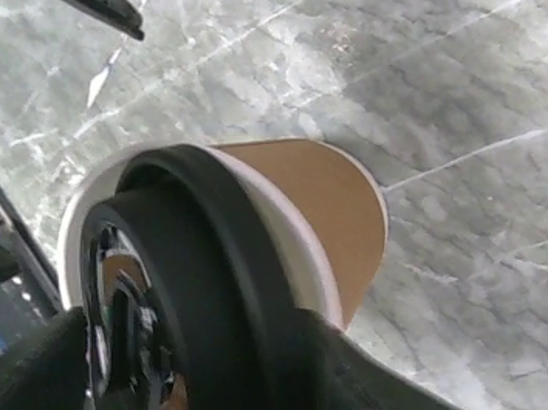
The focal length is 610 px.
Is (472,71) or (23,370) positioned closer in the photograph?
(23,370)

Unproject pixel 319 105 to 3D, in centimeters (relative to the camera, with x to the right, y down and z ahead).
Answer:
(1.7, -3.7, 23.6)

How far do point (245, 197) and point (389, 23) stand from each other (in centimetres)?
10.8

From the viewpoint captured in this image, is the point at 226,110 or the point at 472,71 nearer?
the point at 472,71

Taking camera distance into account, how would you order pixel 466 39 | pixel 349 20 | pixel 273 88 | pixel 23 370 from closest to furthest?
pixel 23 370 < pixel 466 39 < pixel 349 20 < pixel 273 88

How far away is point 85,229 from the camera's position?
0.152m

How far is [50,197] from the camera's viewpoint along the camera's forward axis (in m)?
0.346

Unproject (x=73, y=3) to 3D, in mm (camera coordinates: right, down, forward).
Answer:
(-41, -41, 123)

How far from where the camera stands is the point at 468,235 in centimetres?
21.4

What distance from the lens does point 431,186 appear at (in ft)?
0.714

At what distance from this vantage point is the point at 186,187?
0.465 ft

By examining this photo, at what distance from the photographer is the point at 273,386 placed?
120mm

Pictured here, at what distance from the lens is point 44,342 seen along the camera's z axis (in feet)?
0.365

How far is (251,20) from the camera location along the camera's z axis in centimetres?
24.5

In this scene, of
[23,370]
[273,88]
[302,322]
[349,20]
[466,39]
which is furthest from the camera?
[273,88]

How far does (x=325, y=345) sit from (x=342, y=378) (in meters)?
0.017

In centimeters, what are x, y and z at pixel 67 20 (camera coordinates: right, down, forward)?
(-10.5, -9.4, 30.6)

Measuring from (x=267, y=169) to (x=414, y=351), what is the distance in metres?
0.103

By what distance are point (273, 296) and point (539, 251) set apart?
0.114m

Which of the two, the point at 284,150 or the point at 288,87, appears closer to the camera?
the point at 284,150

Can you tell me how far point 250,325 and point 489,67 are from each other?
0.125 meters

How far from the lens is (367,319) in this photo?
0.795 feet

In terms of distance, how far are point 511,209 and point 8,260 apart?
15.4cm
